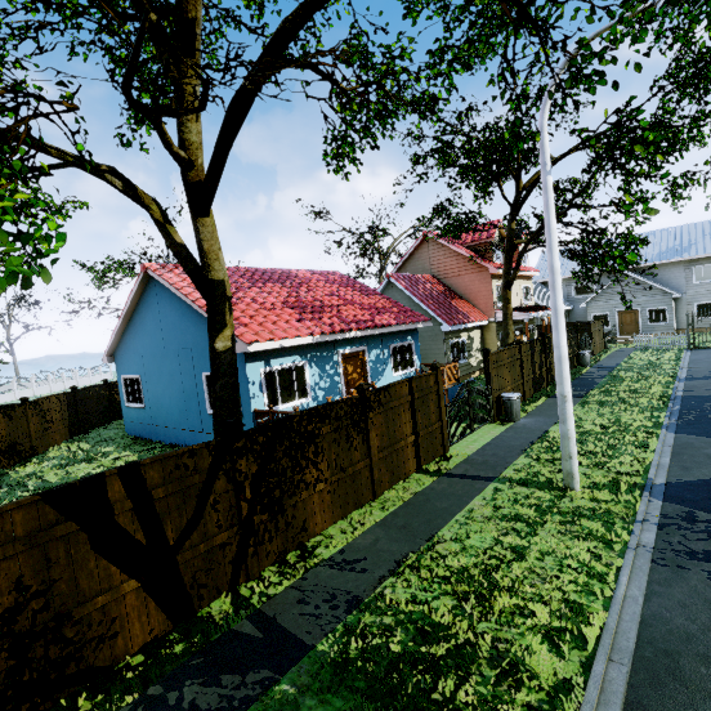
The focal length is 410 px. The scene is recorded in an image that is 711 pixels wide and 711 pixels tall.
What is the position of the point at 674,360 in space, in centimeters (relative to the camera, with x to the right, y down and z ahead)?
(1862, 25, 2454)

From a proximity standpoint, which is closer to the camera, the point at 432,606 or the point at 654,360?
the point at 432,606

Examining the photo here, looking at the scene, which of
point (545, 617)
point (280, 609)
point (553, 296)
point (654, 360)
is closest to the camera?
point (545, 617)

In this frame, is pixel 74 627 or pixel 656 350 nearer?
pixel 74 627

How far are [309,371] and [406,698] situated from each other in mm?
10621

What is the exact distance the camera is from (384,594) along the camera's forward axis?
19.9ft

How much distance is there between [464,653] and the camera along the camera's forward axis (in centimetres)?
494

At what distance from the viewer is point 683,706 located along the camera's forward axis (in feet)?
13.6

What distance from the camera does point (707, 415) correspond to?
525 inches

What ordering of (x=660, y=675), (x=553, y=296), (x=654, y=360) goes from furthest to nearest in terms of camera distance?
(x=654, y=360), (x=553, y=296), (x=660, y=675)

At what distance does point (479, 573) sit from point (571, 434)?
3.89m

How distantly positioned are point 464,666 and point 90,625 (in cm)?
444

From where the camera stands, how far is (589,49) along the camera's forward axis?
5.30 meters

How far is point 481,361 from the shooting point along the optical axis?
2584 cm

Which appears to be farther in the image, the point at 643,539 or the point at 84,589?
the point at 643,539

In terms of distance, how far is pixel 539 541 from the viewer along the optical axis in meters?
7.05

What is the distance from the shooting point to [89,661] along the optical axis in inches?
192

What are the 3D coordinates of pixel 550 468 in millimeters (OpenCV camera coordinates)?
(4702, 2718, 10064)

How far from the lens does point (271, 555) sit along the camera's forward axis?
23.0ft

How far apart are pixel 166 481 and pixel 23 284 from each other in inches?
132

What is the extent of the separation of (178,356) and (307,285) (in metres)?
6.31

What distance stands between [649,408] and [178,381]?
16.8 m

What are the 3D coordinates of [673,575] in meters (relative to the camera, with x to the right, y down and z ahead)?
(4.58, 3.17, 6.06)
